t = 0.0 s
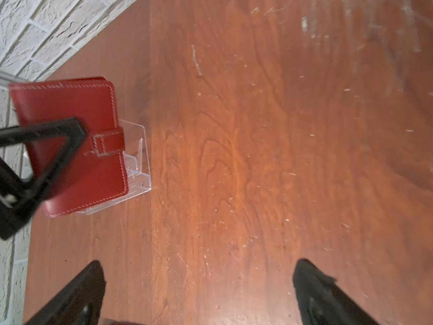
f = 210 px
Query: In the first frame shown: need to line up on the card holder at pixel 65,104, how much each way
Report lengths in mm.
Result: It needs 107 mm to the left and 41 mm up.
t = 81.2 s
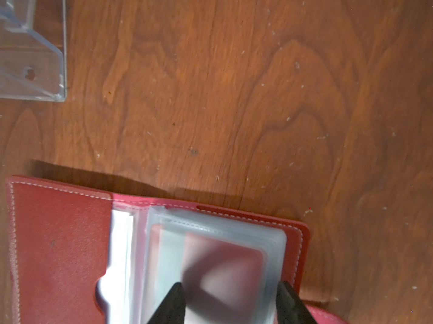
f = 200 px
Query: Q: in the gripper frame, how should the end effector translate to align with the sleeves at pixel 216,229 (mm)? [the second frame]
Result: It needs 5 mm to the left and 26 mm up.
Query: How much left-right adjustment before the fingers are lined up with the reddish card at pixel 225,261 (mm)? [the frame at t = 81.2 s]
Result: Close to 1 mm to the left.
